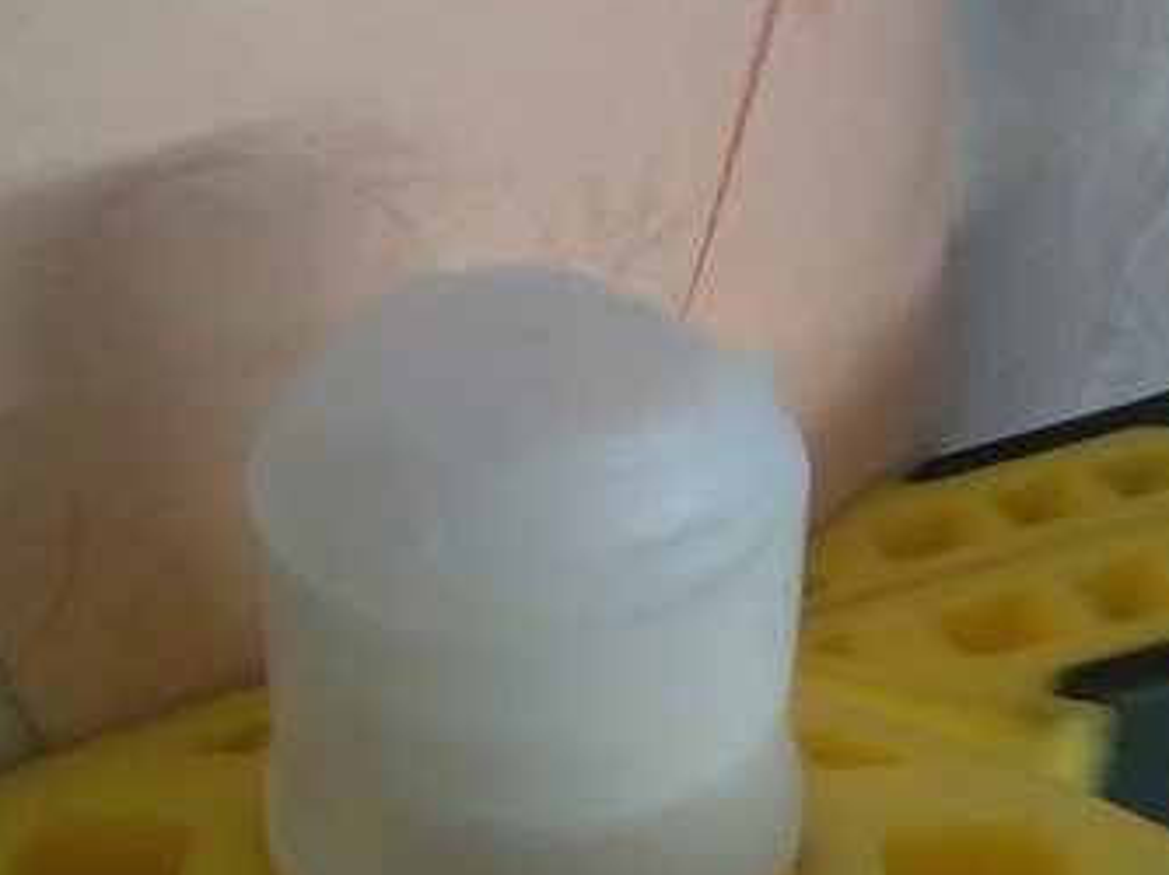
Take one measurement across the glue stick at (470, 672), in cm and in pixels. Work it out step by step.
Real span ~ 2.1 cm
Endpoints: (271, 672), (789, 672)
Span in the image = 789 - 271 = 518 px
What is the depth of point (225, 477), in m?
0.084
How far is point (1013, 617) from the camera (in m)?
0.127
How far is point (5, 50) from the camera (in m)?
0.067
